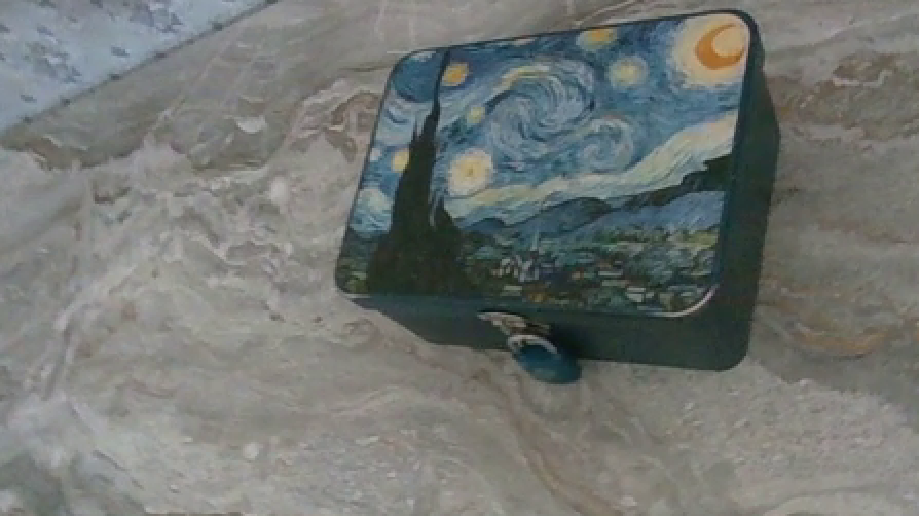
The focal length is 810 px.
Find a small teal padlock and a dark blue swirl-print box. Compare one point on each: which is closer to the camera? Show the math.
Small teal padlock: at (549, 360), depth ≈ 36.1 cm
Dark blue swirl-print box: at (566, 200), depth ≈ 32.3 cm
Comparison: 32.3 < 36.1
Answer: dark blue swirl-print box
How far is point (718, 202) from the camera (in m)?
0.291
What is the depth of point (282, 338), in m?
0.479
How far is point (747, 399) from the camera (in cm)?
33.8
